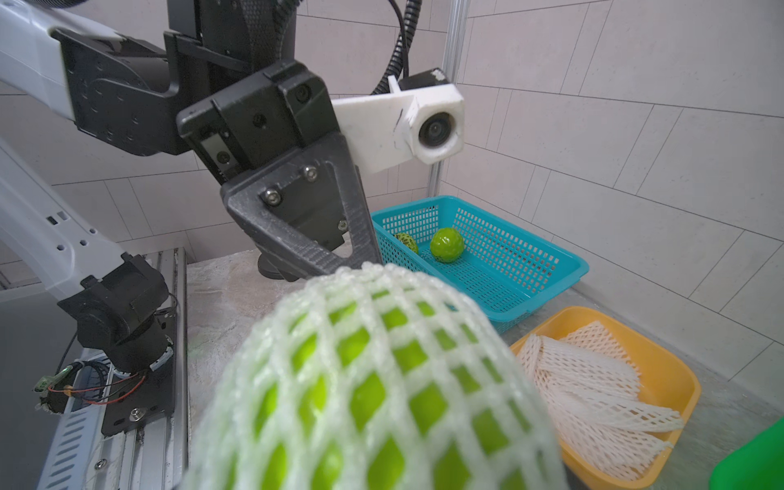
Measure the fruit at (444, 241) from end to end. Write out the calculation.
Physical size ≈ 7.3 cm
Edge pixels: (437, 231), (456, 259)
Apparent size = √((456 − 437)² + (259 − 231)²) = 34 px
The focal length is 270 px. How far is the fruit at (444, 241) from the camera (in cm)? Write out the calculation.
Depth = focal length × physical size ÷ apparent size = 270 × 7.3 ÷ 34 = 58.0 cm
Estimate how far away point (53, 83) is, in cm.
17.3
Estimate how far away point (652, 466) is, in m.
0.267
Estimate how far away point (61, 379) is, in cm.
35.0
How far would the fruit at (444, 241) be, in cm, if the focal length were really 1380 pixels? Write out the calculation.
Depth = focal length × physical size ÷ apparent size = 1380 × 7.3 ÷ 34 = 296.3 cm
